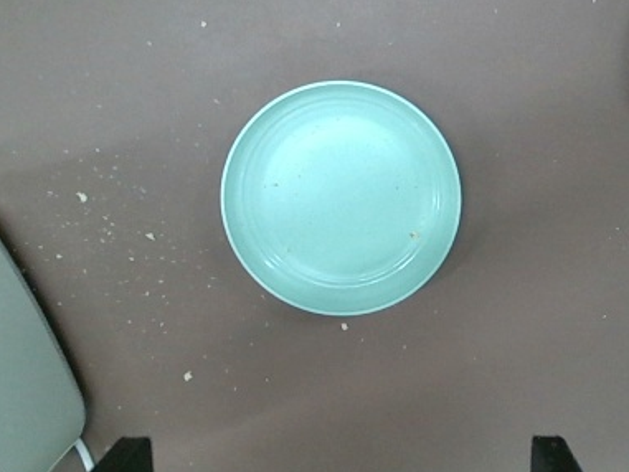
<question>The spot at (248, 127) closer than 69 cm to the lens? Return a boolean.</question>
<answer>true</answer>
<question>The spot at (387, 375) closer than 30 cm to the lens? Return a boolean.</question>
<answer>false</answer>
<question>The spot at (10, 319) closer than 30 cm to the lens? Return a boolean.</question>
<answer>false</answer>
